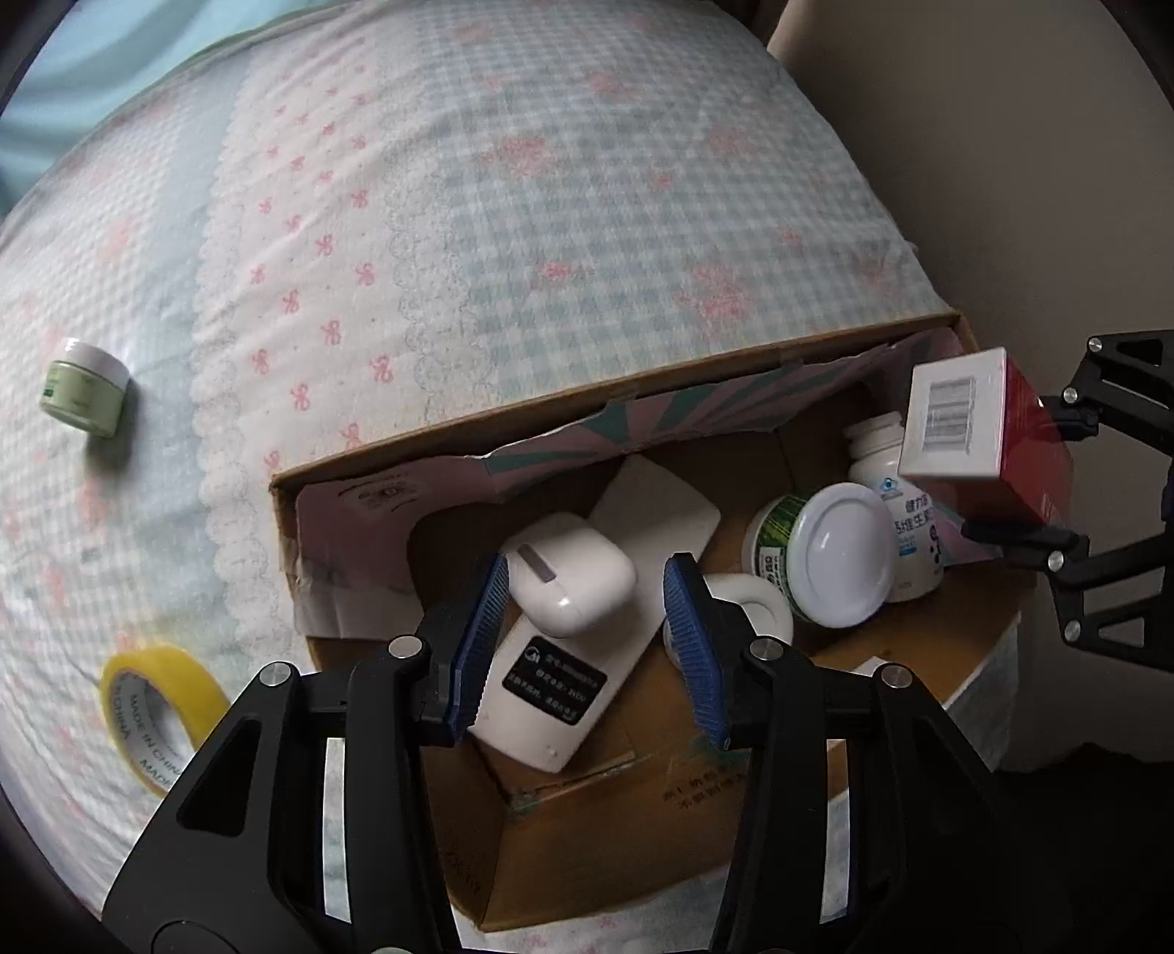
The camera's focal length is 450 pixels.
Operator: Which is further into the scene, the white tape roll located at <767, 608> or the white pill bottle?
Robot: My answer is the white pill bottle.
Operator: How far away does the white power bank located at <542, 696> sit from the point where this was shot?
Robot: Maybe 0.18 m.
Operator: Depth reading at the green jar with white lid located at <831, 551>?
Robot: That's 0.18 m.
